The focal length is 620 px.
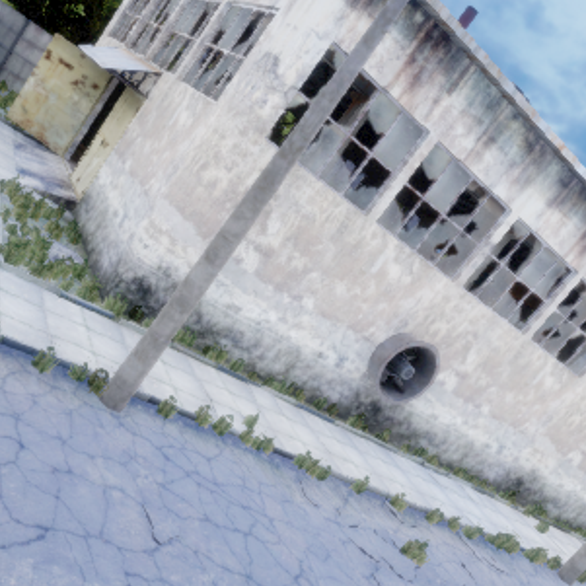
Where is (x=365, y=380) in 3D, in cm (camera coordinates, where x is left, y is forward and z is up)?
(-211, 1942, -267)

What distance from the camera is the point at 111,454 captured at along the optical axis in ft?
31.0

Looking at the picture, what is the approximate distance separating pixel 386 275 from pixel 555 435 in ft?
38.9

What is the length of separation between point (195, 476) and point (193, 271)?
3.52 meters

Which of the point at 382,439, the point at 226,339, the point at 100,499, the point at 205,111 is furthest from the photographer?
the point at 382,439

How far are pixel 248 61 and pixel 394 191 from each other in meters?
5.08

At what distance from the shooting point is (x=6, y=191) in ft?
55.0

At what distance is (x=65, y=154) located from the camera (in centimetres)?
2415

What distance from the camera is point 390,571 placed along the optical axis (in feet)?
41.3

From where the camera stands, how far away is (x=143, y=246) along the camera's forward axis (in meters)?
14.4

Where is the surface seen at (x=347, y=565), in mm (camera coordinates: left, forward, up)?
(-939, 11575, -4973)

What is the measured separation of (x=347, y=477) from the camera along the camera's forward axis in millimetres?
15132

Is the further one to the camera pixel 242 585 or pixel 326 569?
pixel 326 569

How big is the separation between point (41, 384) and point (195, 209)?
6.12m

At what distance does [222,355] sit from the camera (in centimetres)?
1662

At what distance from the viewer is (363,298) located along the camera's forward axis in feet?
58.7

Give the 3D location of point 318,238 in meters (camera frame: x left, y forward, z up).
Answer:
(-0.58, 16.31, 1.43)

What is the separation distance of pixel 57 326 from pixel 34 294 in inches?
41.8

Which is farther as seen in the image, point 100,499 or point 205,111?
point 205,111

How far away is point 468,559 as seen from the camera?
53.4 feet

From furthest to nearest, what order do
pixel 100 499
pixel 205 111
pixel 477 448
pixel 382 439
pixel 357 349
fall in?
pixel 477 448 → pixel 382 439 → pixel 357 349 → pixel 205 111 → pixel 100 499

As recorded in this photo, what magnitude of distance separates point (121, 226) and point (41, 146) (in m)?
12.3

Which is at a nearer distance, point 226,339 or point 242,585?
point 242,585
